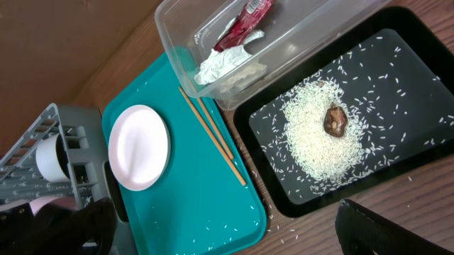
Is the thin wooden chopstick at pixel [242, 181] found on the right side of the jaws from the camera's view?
Yes
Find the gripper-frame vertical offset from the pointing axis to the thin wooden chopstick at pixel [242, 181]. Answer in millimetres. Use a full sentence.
For the arm to point straight at the thin wooden chopstick at pixel [242, 181], its up/down shift in the tool frame is 177 mm down.
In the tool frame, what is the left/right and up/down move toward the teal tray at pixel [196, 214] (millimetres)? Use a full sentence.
The in-plane displacement from the gripper axis to the teal tray at pixel [196, 214] amounts to 56 mm to the left and 261 mm down.
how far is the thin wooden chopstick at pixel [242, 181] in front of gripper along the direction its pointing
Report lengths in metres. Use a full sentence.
Measured along the approach axis, the fingertips are short of the thin wooden chopstick at pixel [242, 181] by 0.247 m.
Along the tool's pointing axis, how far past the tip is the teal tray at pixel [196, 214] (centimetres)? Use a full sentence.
The forward distance from the fingertips along the gripper's pointing direction to the teal tray at pixel [196, 214] is 25.4 cm.
